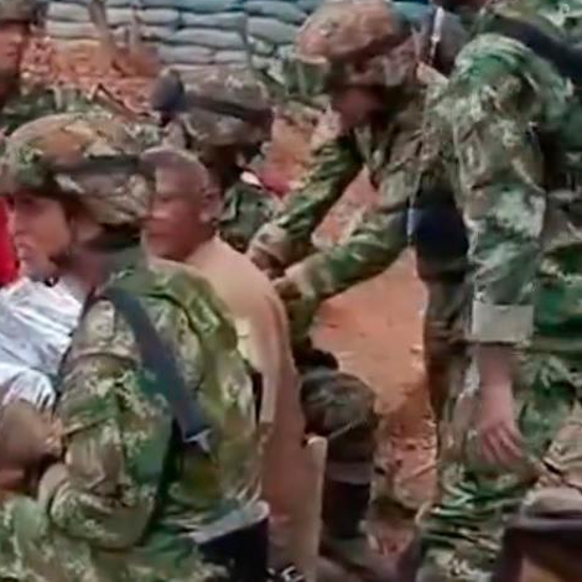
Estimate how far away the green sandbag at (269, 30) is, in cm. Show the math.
Edges: (246, 22), (293, 37)
Actual size ≈ 22.6 cm
Size in the image = sqrt((293 - 246)^2 + (37 - 22)^2) = 49 px
Focal length ≈ 2360 px
Depth = focal length * actual size / size in the image = 2360 * 22.6 / 49 = 1088.5 cm
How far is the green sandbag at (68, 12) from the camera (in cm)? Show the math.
Edges: (46, 12), (90, 15)
Actual size ≈ 21.3 cm
Size in the image = sqrt((90 - 46)^2 + (15 - 12)^2) = 44 px
Depth = focal length * actual size / size in the image = 2360 * 21.3 / 44 = 1142.5 cm
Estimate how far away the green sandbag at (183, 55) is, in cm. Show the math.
Edges: (159, 52), (213, 52)
Actual size ≈ 25.2 cm
Size in the image = 213 - 159 = 54 px
Depth = focal length * actual size / size in the image = 2360 * 25.2 / 54 = 1101.3 cm
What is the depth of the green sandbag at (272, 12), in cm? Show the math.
Edges: (244, 3), (306, 16)
Actual size ≈ 28.5 cm
Size in the image = sqrt((306 - 244)^2 + (16 - 3)^2) = 63 px
Depth = focal length * actual size / size in the image = 2360 * 28.5 / 63 = 1067.6 cm
